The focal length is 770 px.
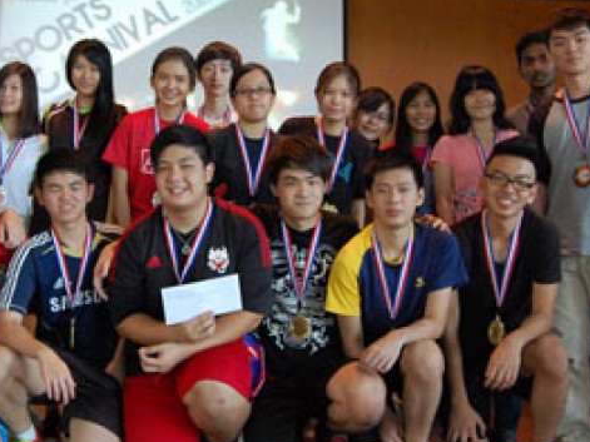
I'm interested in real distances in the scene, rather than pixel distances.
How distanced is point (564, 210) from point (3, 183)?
227cm

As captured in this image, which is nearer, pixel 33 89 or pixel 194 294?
pixel 194 294

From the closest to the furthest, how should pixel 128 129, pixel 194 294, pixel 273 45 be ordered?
pixel 194 294, pixel 128 129, pixel 273 45

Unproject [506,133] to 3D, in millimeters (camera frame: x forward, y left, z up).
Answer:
(3667, -962, 401)

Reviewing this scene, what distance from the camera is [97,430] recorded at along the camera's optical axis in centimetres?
251

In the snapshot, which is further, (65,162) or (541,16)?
(541,16)

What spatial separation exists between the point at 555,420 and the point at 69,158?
1.90 metres

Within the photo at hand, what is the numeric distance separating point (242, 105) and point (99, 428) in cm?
144

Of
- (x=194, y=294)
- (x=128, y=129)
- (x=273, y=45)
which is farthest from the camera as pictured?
(x=273, y=45)

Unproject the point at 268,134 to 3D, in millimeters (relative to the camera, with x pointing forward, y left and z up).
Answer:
(3216, 111, 359)

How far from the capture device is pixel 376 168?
109 inches

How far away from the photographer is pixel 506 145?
291cm

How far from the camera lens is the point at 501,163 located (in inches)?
113

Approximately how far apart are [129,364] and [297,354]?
0.59 metres

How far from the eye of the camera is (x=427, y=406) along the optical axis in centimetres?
255

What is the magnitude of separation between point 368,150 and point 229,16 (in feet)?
12.2

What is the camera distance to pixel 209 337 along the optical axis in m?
2.45

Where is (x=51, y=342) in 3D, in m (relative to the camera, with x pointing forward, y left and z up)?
(2.66, 0.86, -0.43)

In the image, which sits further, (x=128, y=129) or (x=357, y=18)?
(x=357, y=18)

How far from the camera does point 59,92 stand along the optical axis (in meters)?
6.29

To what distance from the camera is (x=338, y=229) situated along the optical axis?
2829 millimetres

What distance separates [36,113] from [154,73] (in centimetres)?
56

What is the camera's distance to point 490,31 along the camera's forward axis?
24.4 feet
